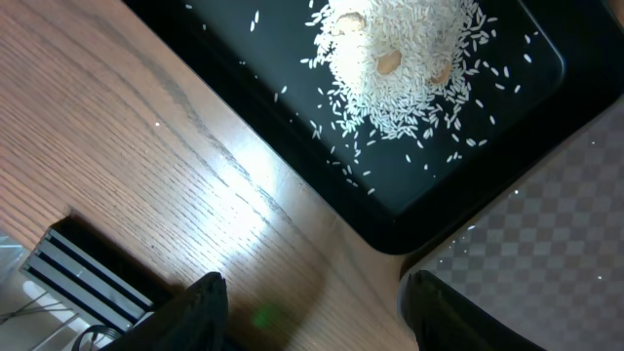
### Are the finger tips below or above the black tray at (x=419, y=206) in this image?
below

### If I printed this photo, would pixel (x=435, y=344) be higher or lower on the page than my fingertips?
lower

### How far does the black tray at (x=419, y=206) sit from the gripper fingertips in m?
0.169

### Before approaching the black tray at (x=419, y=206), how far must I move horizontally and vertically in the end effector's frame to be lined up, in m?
right by 0.081, then down by 0.056

